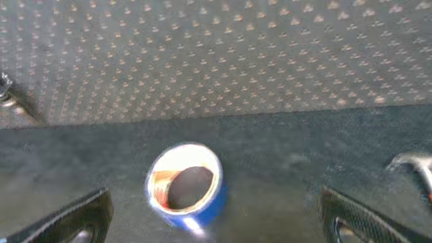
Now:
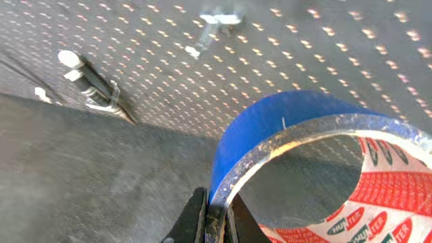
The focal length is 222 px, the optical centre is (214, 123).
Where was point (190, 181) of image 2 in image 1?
[90, 160]
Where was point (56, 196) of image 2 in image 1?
out of view
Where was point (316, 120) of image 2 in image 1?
moved
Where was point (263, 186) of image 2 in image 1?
[157, 148]
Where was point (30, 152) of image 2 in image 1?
out of view
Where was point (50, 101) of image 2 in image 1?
out of view
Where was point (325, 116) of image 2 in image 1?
moved
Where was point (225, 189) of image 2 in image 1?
moved
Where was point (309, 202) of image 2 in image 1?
hidden
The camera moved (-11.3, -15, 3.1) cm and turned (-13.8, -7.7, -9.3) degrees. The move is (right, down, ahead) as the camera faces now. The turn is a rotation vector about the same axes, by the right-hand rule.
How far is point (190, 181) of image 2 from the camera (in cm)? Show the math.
Match in image 1: (90, 160)
Lens distortion: small
Corrected for the turn = (90, 160) rotated by (13.8, 7.7, 9.3) degrees = (127, 89)
Shift in y = 89 - 181 = -92 px
Pixels from centre = 89 - 123 = -34 px
Depth = (focal length * move down - pixels from centre * move ahead) / shift = (222 * (-15) - (-34) * 3.1) / (-92) = (-3330 - (-105.4)) / (-92) = -3224.6 / (-92) = 35.0 cm
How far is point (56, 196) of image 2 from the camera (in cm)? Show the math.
Match in image 1: out of view, so can't triangulate
Depth: about 38.6 cm
